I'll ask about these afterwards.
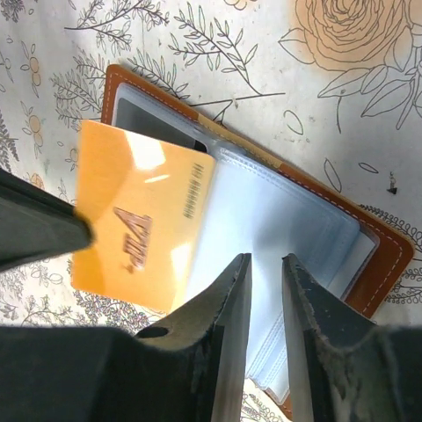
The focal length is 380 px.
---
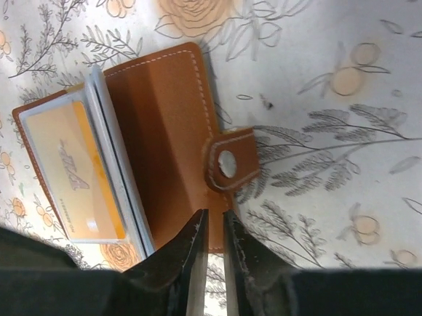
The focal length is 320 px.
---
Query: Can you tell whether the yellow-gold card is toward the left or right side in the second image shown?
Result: left
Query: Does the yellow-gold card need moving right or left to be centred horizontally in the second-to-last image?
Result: right
